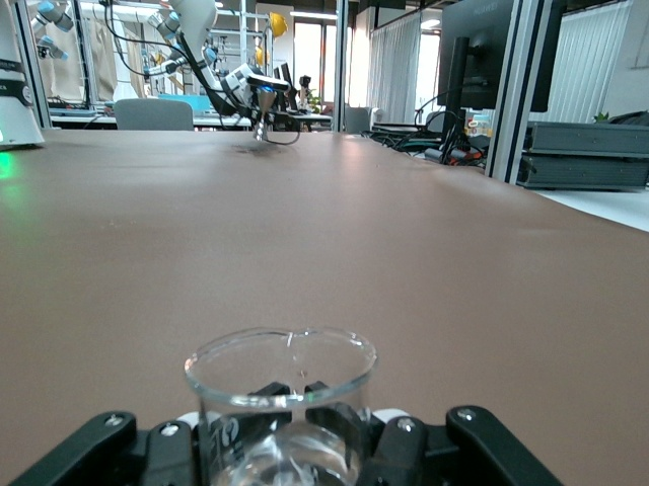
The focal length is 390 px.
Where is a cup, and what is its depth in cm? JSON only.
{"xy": [285, 414], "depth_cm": 10.4}
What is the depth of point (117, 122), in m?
2.365
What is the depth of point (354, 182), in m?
0.682
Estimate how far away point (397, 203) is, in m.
0.555
